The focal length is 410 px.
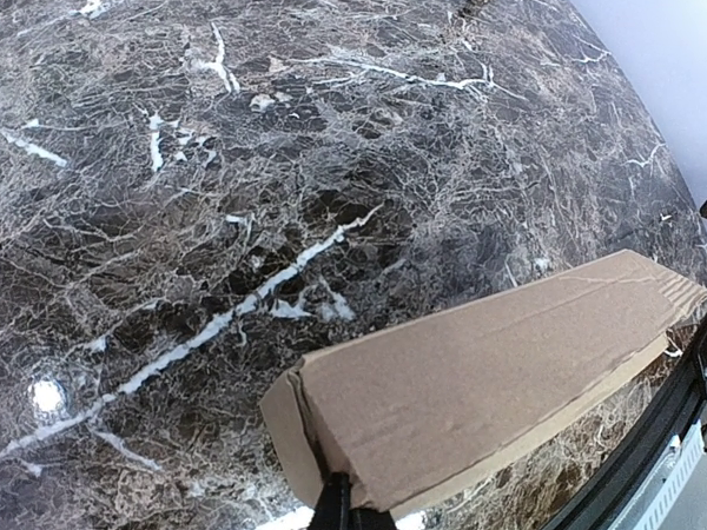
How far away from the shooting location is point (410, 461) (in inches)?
3.31

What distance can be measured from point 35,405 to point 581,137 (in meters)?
0.491

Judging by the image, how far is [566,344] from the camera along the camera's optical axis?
11.5cm

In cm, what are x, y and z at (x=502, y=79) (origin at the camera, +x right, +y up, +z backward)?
(14.2, 17.6, -33.9)

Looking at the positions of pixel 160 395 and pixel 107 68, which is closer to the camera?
pixel 160 395

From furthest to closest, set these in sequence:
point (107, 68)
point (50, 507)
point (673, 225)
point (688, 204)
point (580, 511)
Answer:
point (688, 204), point (673, 225), point (580, 511), point (107, 68), point (50, 507)

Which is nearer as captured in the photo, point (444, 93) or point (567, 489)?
point (567, 489)

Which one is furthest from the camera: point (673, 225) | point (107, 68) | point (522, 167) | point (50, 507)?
point (673, 225)

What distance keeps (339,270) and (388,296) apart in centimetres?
3.1

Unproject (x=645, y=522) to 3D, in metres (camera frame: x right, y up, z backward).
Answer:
(0.269, -0.232, -0.249)

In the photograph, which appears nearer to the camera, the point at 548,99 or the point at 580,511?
the point at 580,511

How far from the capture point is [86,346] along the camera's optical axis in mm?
159

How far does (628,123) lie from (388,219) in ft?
1.446

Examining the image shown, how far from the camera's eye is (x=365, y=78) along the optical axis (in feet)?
0.892

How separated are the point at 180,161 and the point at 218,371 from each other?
0.374 ft

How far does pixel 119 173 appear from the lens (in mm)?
189

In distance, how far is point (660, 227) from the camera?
38.6 centimetres

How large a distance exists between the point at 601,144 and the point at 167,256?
0.438 metres

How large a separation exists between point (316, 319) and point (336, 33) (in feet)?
0.719

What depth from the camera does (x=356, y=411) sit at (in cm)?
9.6

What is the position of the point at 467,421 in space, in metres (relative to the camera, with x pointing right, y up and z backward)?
(0.029, -0.039, -0.093)

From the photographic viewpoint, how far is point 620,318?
0.410 feet

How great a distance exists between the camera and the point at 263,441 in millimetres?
177
